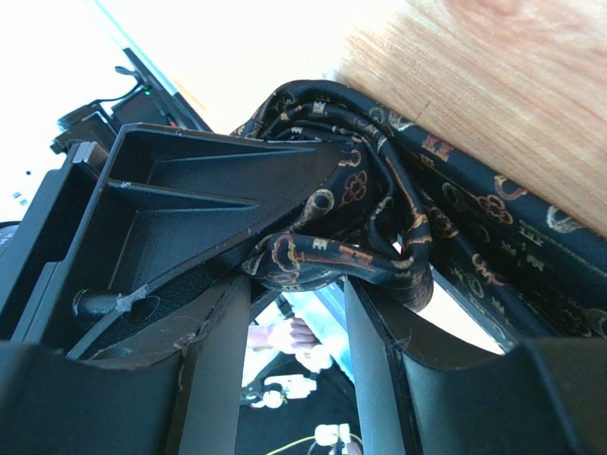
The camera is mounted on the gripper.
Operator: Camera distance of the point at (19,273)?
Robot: Somewhere near 12 cm.
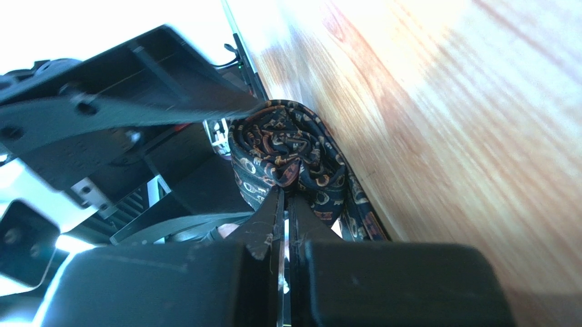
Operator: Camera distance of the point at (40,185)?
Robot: Somewhere near 18 cm.
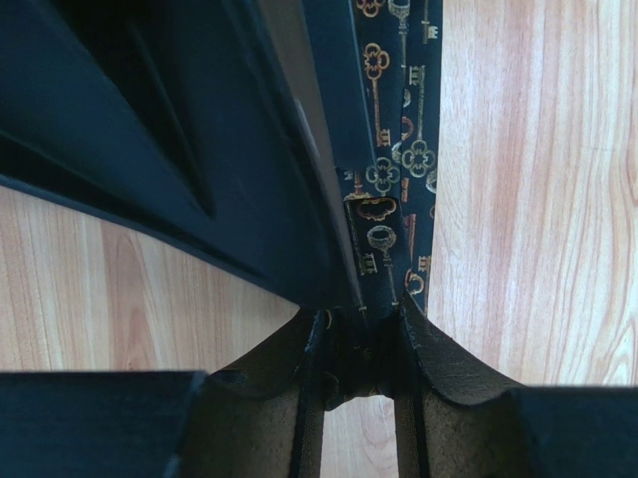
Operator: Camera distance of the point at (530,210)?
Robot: Somewhere near 15 cm.
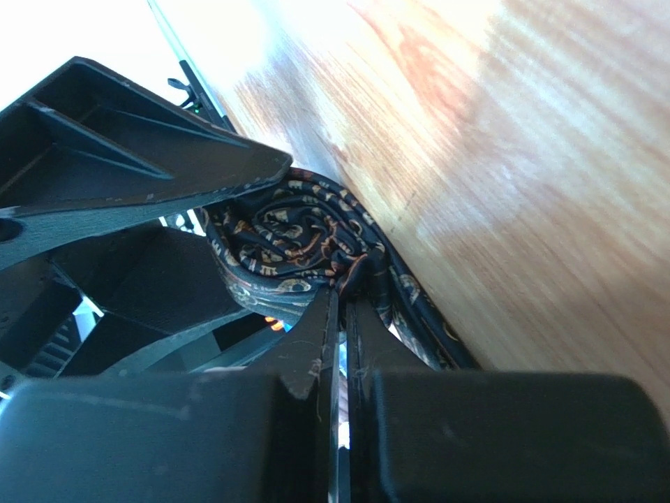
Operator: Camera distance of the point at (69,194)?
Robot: Somewhere near 13 cm.
